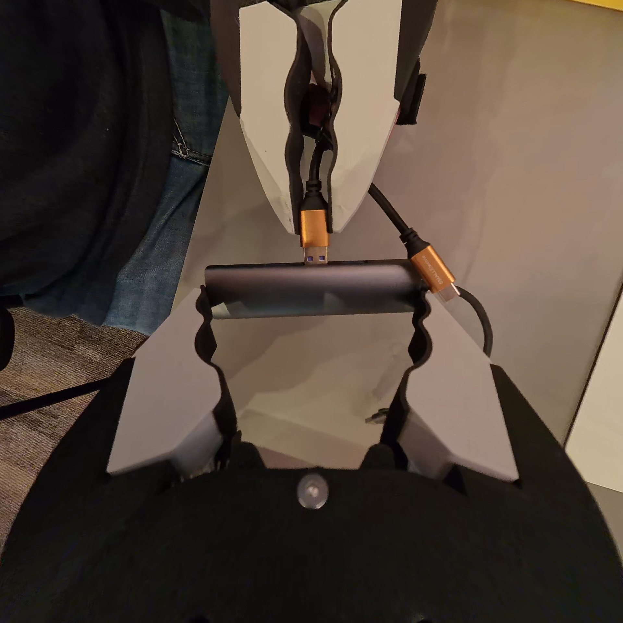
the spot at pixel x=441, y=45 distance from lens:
0.239 m
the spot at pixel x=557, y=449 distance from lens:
0.061 m
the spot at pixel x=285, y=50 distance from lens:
0.109 m
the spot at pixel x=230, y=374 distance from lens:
0.278 m
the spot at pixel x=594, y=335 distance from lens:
0.242 m
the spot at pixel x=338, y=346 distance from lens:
0.266 m
